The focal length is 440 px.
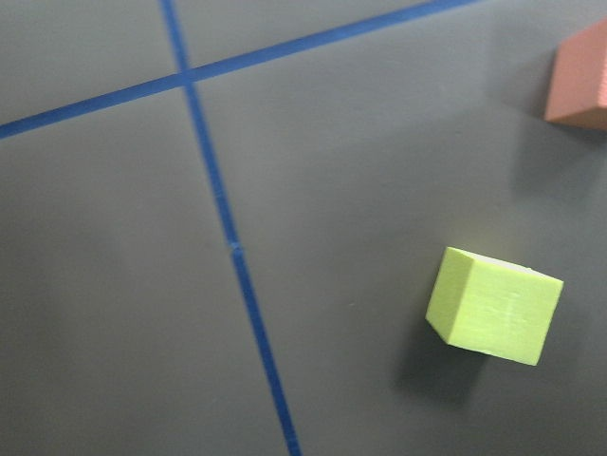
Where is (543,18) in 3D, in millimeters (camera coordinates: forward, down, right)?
(331, -160, 181)

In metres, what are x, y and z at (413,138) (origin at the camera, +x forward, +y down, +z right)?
(0.337, -0.070, 0.083)

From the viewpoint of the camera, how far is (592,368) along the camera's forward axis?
35.6 cm

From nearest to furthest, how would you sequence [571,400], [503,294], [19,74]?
1. [503,294]
2. [19,74]
3. [571,400]

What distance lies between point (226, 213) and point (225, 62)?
0.113 meters

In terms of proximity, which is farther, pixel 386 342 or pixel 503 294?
pixel 386 342

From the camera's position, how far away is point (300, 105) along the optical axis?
1.095 ft

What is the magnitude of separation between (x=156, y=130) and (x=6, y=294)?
0.175m

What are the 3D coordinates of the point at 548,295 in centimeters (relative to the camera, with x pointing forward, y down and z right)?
(29.0, 4.3, 16.1)

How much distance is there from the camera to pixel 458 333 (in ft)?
0.957

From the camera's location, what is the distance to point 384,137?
1.105 feet

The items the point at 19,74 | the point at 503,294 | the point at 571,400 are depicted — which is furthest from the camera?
the point at 571,400

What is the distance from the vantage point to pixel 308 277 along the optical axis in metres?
0.346

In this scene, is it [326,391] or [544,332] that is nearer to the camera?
[544,332]

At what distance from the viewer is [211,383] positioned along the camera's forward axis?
1.159 feet

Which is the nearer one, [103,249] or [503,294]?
[503,294]

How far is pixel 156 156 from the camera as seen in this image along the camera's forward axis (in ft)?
1.103

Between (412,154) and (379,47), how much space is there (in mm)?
83

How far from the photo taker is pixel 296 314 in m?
0.349

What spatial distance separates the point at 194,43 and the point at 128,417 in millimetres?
297

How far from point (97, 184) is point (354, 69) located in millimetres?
214

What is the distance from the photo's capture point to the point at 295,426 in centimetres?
35.8

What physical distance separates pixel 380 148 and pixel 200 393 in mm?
240
